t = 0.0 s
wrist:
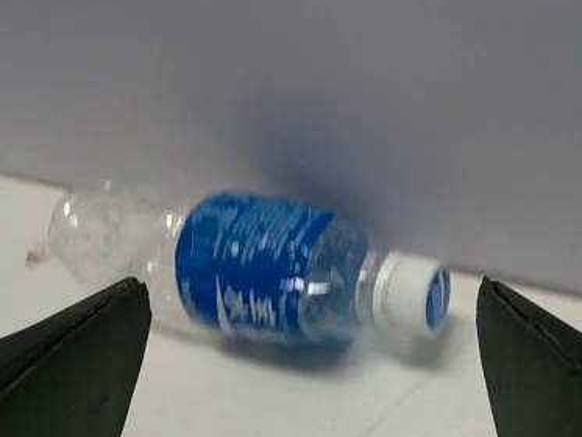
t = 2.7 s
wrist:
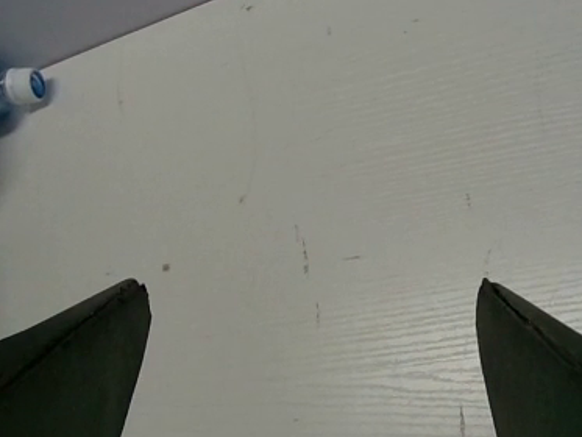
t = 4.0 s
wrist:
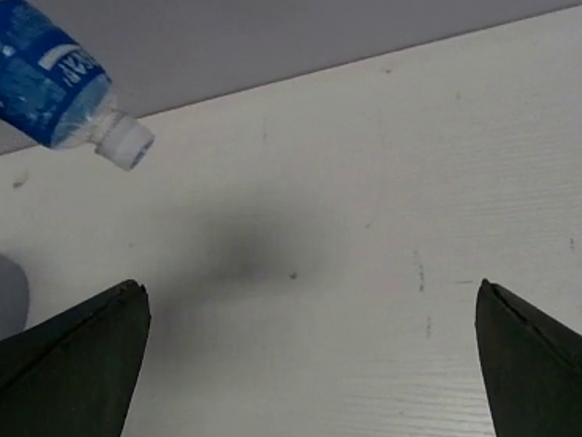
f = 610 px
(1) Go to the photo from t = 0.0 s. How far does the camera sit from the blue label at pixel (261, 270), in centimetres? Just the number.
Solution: 24.4
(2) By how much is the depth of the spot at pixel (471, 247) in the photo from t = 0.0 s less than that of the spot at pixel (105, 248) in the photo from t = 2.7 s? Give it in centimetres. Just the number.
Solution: 21.6
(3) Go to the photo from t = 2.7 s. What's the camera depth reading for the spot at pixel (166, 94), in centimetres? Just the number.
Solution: 49.0
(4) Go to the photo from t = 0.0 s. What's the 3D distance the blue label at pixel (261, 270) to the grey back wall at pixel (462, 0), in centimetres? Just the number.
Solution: 12.5
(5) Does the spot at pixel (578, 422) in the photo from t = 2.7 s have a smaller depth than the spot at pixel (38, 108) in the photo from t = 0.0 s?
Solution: yes
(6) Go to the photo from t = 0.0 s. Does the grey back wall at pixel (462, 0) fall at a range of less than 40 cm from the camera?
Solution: yes
